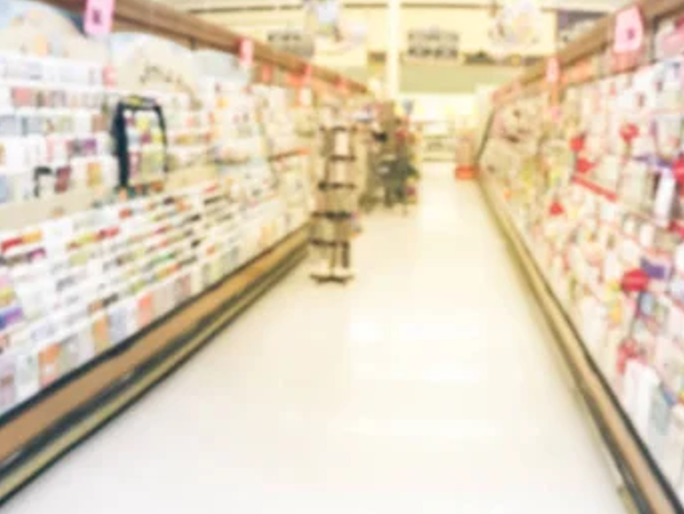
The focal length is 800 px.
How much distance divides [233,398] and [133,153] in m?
1.39

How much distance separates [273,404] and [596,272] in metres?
1.84

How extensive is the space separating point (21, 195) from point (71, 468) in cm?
117

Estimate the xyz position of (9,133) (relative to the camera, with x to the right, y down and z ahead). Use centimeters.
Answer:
(-131, -49, 331)

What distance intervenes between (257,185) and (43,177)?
3.59m

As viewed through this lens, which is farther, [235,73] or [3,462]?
[235,73]

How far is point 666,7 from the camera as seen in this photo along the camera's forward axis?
303 centimetres

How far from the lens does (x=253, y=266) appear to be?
22.6 ft

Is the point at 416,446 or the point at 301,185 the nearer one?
the point at 416,446

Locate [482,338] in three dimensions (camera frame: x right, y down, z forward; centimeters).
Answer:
(98, 57, 555)

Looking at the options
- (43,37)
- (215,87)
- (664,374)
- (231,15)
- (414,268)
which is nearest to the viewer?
(664,374)

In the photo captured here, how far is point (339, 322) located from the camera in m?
6.00

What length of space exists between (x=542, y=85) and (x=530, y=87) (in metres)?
1.29

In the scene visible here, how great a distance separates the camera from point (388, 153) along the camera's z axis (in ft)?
43.4

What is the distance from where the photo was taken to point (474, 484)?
3309mm

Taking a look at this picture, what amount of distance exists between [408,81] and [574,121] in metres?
18.9

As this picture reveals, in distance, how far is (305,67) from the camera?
29.7ft

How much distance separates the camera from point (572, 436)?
3794mm

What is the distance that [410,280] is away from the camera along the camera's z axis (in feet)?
24.7

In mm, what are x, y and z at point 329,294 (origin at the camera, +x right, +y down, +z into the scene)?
(-98, 323, 7007)

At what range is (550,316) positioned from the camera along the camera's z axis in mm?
5397

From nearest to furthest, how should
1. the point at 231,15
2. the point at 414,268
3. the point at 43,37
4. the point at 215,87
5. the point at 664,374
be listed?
the point at 664,374 → the point at 43,37 → the point at 215,87 → the point at 414,268 → the point at 231,15
